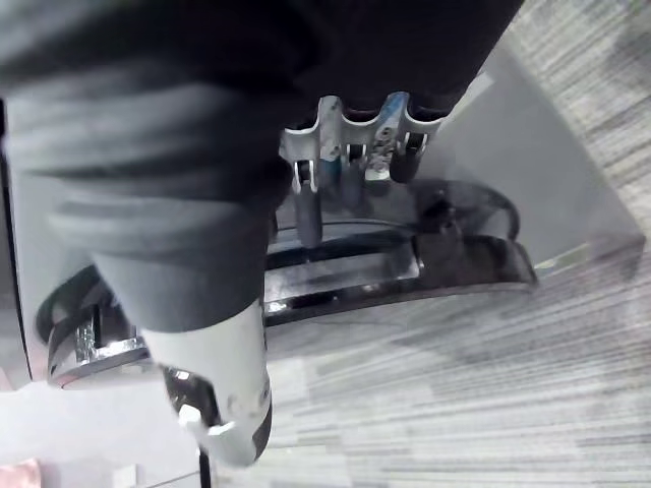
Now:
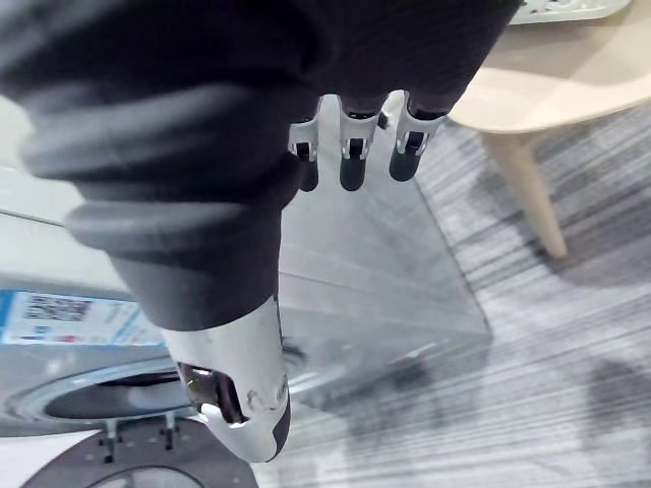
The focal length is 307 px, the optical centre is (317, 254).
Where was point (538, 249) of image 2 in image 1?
out of view
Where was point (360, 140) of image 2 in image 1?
on the gripper
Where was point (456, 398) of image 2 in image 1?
[595, 313]
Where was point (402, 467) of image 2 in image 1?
[517, 396]
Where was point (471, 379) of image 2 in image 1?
[619, 289]
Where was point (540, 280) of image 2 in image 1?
out of view
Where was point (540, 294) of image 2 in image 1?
out of view
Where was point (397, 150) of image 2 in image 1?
on the gripper
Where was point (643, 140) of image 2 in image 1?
out of view
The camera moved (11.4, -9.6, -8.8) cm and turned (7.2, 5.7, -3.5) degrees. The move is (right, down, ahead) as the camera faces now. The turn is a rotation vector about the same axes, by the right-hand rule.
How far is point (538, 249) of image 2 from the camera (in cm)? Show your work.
Match in image 1: out of view, so can't triangulate
Depth ≈ 54.3 cm
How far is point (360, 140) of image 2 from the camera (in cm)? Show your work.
Match in image 1: it moves with the camera, so can't triangulate
Depth ≈ 13.6 cm
